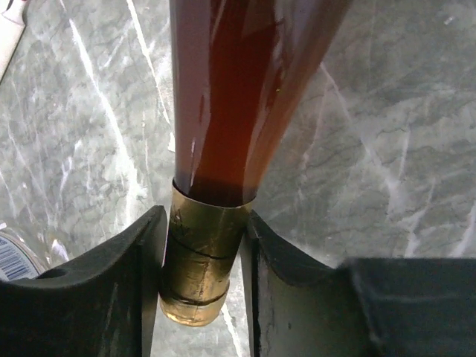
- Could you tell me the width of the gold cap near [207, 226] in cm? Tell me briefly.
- My estimate is 2.5 cm.
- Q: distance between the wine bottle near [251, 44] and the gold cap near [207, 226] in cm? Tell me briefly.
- About 5.9 cm apart.
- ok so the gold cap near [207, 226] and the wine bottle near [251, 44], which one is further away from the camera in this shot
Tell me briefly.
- Looks like the gold cap.
